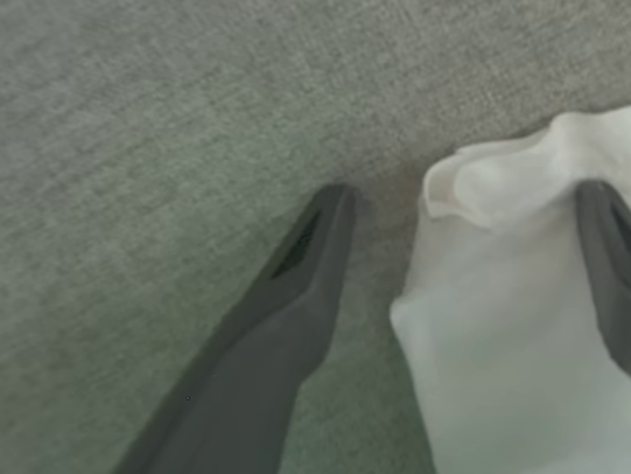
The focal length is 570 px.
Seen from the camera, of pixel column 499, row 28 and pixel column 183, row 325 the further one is pixel column 183, row 325.
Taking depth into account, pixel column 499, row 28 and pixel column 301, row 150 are 0.044 m apart.
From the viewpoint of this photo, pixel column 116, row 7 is 0.107 m away.
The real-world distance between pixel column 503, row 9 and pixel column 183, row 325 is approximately 0.088 m.
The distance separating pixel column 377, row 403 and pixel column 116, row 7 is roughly 0.091 m.
